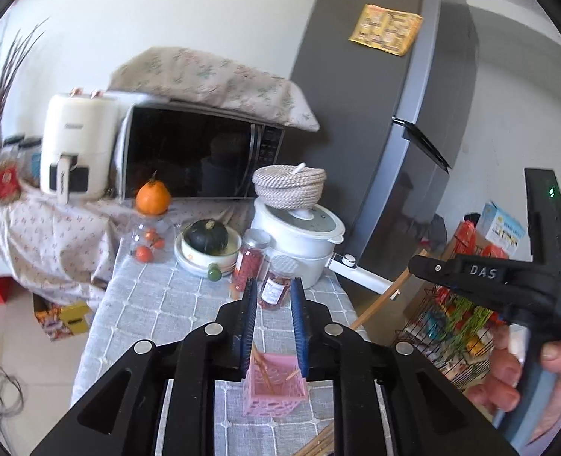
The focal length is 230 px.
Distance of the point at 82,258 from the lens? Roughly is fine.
Looks like 47 cm.
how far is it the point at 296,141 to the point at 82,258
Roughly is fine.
About 88 cm, straight-line.
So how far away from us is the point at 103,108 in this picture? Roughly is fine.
Its depth is about 40 cm.
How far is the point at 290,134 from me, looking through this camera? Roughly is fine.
Around 93 cm.
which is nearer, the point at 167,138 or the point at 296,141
It looks like the point at 167,138 is nearer.
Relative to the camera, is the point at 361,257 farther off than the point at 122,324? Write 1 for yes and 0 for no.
1
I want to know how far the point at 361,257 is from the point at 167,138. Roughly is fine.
Looks like 68 cm.
